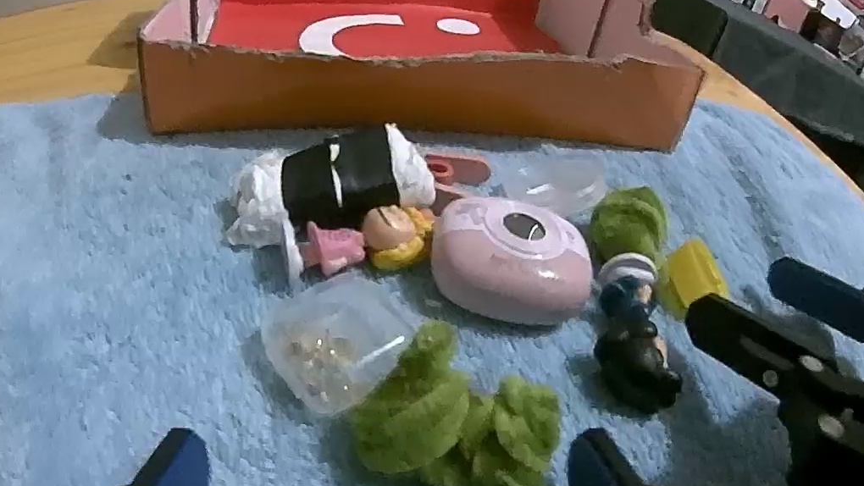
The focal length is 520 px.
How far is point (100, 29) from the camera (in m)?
0.33
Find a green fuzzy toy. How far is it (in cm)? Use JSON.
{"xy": [421, 420], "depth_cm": 10.7}
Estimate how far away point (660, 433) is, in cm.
13.3
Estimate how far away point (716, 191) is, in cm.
24.0
